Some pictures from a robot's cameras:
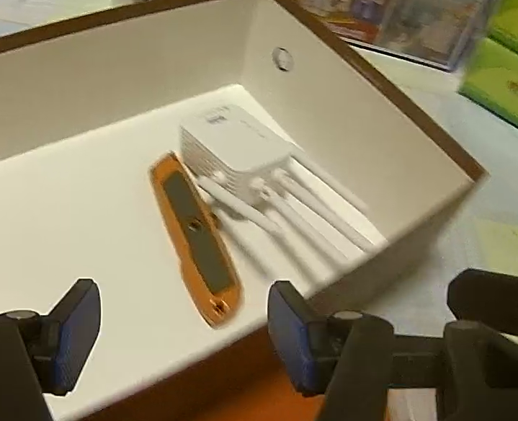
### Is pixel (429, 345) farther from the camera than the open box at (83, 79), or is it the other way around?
The open box at (83, 79) is deeper.

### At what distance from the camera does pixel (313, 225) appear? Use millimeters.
I'd estimate 422 millimetres.

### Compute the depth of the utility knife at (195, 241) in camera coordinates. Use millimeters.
365 millimetres or so.

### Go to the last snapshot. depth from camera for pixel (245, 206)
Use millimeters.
It's about 389 millimetres away.

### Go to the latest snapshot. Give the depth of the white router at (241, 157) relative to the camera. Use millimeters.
Depth: 383 millimetres.

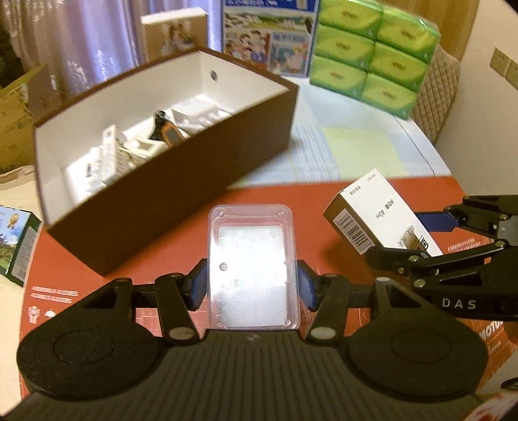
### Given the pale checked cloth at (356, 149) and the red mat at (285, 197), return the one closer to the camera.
The red mat is nearer the lens.

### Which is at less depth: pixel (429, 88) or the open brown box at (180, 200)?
The open brown box at (180, 200) is in front.

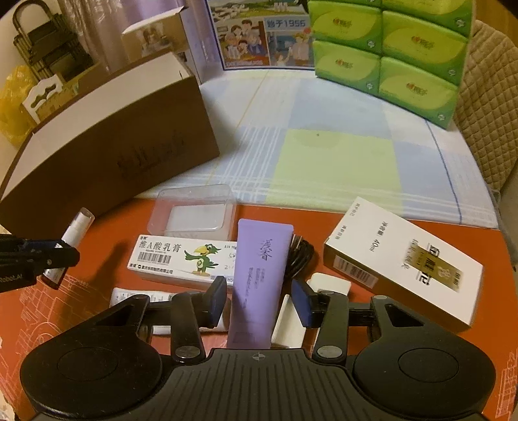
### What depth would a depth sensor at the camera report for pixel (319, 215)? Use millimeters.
It's roughly 235 millimetres from the lens.

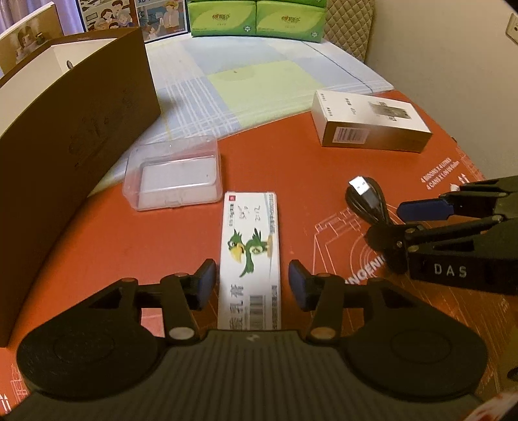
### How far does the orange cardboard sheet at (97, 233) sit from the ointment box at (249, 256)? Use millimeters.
roughly 144 millimetres

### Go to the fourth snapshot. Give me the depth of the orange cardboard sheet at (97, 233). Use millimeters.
Estimated at 187 millimetres.

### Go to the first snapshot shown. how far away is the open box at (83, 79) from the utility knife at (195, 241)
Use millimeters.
Approximately 149 millimetres.

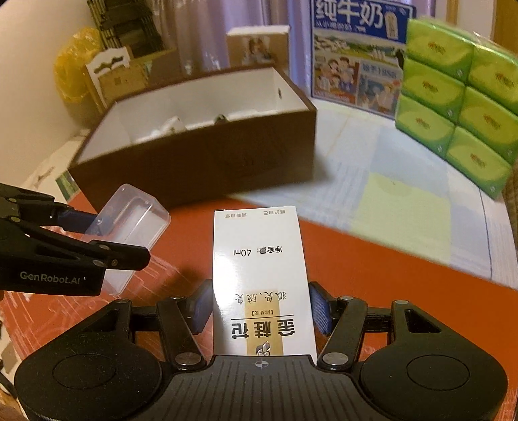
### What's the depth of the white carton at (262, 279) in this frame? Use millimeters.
That's 131 millimetres.

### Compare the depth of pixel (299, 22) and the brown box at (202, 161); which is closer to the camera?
Pretty sure it's the brown box at (202, 161).

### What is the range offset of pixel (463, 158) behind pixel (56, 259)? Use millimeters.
246 millimetres farther.

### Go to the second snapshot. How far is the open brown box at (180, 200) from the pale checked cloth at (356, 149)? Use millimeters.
Close to 316 millimetres.

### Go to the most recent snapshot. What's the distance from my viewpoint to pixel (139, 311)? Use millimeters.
I'd estimate 85 millimetres.

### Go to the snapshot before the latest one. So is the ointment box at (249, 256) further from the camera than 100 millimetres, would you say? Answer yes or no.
Yes

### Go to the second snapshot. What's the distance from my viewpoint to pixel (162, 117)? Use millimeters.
It's 395 millimetres away.

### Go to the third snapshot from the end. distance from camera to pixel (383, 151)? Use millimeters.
Roughly 269 millimetres.

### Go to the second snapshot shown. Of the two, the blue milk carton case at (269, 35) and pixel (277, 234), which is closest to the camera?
It's pixel (277, 234).

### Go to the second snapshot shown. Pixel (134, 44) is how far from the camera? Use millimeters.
Around 1059 millimetres.

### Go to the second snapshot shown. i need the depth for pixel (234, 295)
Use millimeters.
Maybe 129 millimetres.

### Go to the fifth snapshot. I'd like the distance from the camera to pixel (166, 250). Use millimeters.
It's about 307 millimetres away.

